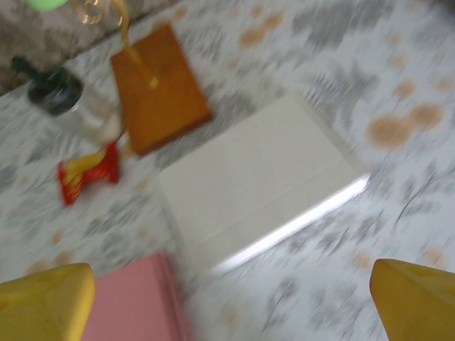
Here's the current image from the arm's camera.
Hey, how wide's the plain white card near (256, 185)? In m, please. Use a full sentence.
The plain white card near (256, 185) is approximately 0.134 meters in width.
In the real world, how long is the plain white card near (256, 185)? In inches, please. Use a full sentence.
A ruler laid along the plain white card near (256, 185) would read about 7.5 inches.
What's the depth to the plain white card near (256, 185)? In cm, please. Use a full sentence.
Relative to the camera, the plain white card near (256, 185) sits at a depth of 28.6 centimeters.
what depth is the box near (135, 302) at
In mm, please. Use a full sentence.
Measured from the camera, the box near (135, 302) is 275 millimeters away.
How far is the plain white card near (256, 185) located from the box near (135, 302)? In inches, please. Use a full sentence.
The distance from the plain white card near (256, 185) to the box near (135, 302) is 6.6 inches.
